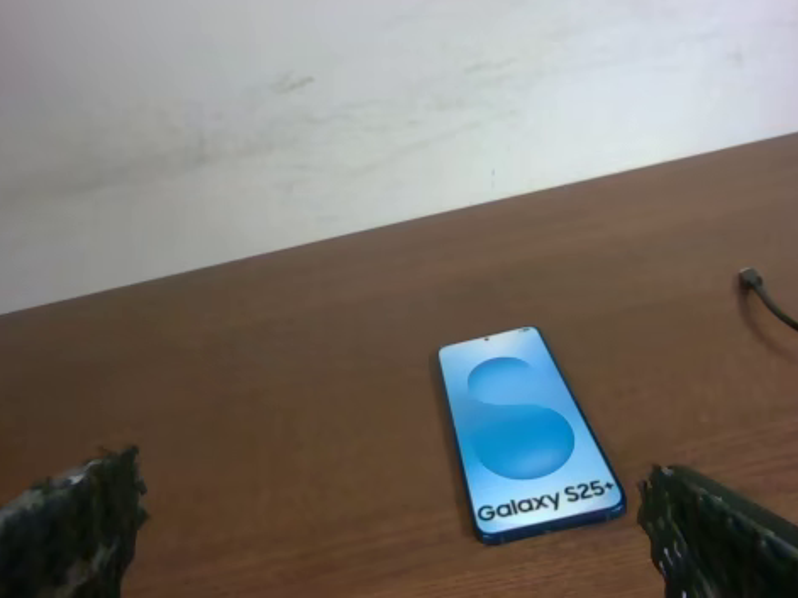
What's the actual width across the phone? (Unit: cm) Tell me briefly.

7.4 cm wide.

